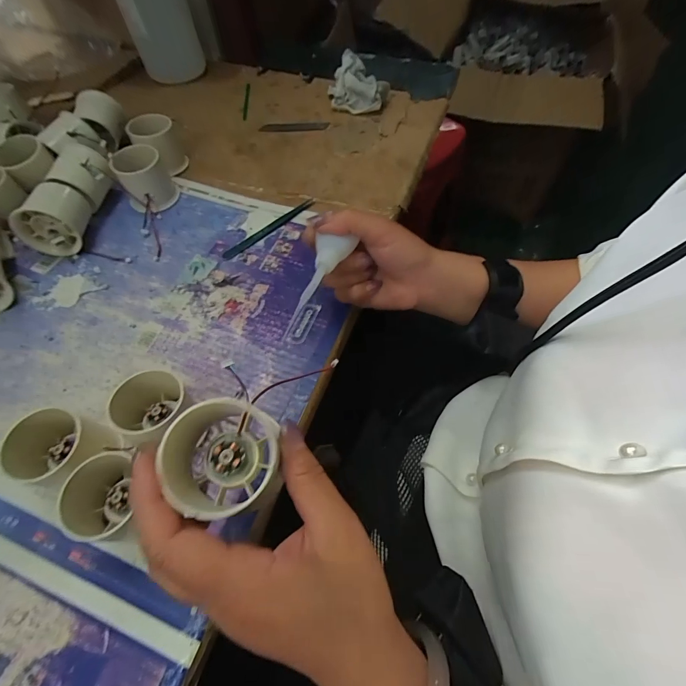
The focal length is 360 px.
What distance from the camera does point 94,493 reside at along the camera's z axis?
9.79 inches

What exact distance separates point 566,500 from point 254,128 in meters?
0.558

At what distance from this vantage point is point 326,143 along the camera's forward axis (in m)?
0.488

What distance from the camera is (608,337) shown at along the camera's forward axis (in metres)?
0.203

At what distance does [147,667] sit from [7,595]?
0.353 ft

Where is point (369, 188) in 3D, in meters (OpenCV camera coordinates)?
(0.032, -0.186, 0.432)

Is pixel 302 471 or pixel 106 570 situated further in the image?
pixel 106 570

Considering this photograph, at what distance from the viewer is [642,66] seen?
129.7 centimetres

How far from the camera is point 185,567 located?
143 millimetres

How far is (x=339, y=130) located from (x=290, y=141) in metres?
0.072

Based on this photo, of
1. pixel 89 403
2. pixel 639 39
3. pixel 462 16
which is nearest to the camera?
pixel 89 403

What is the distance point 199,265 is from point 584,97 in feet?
3.765

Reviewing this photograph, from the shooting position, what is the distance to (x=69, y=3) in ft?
1.938

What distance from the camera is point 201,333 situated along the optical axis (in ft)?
1.101

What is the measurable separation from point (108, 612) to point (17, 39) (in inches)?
38.00

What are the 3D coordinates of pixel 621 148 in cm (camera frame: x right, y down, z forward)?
(107.1, -75.0, 138.3)

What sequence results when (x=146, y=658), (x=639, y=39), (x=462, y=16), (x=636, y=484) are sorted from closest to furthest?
(x=636, y=484)
(x=146, y=658)
(x=639, y=39)
(x=462, y=16)

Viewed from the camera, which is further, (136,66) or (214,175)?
(136,66)

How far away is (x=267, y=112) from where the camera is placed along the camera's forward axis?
53.3cm

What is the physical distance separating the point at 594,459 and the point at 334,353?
207 mm

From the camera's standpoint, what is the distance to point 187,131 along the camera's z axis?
1.601 ft

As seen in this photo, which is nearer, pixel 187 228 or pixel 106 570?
pixel 106 570

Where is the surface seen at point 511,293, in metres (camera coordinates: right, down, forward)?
(0.151, -0.044, 0.322)
